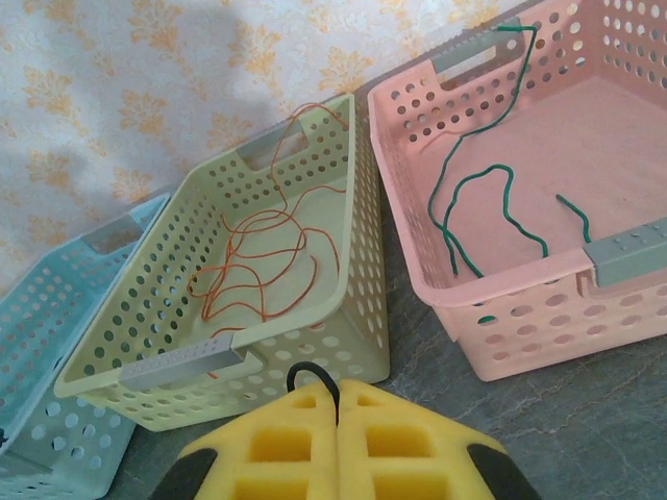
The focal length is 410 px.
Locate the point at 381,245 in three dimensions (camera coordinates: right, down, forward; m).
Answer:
(0.036, -0.001, 0.332)

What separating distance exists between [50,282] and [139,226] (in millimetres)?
138

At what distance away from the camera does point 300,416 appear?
0.244 feet

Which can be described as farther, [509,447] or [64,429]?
[64,429]

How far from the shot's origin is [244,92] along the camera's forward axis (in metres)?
0.429

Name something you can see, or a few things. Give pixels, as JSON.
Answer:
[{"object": "orange cables", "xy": [261, 260]}, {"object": "green cables", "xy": [508, 198]}]

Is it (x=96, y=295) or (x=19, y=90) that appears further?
(x=96, y=295)

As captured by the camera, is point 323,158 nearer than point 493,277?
No

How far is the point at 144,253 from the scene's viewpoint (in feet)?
1.187

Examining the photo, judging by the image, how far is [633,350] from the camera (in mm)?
195

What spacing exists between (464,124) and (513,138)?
56mm

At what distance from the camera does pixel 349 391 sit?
83 millimetres

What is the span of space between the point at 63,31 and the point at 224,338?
1.221ft

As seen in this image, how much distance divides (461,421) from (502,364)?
37 mm

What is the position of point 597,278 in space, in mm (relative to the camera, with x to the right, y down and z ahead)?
(94, 12, 146)

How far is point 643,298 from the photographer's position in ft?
0.564

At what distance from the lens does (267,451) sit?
7.3cm

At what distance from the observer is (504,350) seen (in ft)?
0.637
